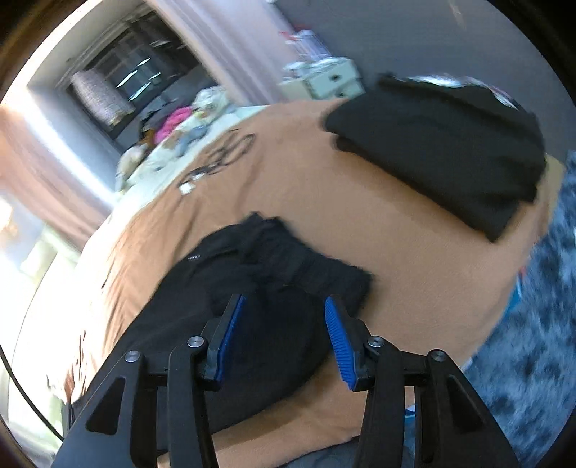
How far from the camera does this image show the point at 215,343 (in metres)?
0.075

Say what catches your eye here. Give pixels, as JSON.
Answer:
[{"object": "grey wall", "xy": [432, 32]}, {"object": "pants", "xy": [266, 288]}, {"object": "blue-grey shaggy rug", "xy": [532, 324]}]

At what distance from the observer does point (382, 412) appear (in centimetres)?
4.4

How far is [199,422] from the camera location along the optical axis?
0.042 m

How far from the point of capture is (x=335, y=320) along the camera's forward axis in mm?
95

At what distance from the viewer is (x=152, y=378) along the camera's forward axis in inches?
2.33

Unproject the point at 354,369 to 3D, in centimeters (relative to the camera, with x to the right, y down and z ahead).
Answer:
(2.4, 4.2, 6.5)

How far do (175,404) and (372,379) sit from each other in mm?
60

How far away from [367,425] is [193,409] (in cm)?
4.6

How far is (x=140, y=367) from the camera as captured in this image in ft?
0.189

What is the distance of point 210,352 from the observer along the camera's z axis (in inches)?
2.78

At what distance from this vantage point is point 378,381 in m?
0.055

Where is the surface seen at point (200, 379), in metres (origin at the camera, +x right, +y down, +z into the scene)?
(-0.027, 0.044, 0.060)

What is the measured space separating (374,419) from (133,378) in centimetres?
7.3
